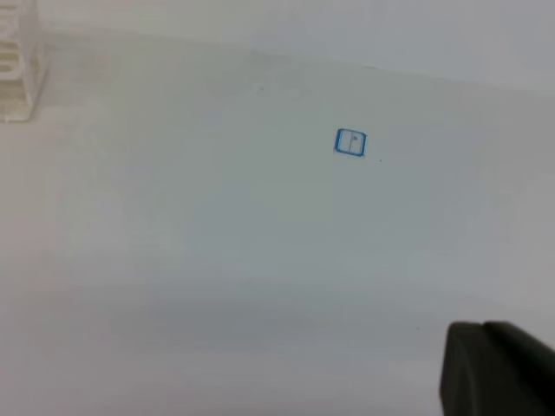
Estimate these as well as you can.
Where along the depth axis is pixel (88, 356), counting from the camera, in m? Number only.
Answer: 0.233
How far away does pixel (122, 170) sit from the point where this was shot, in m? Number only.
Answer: 0.330
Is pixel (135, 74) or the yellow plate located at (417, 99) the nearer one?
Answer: no yellow plate in this image
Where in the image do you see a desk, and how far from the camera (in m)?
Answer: (218, 243), 0.294 meters
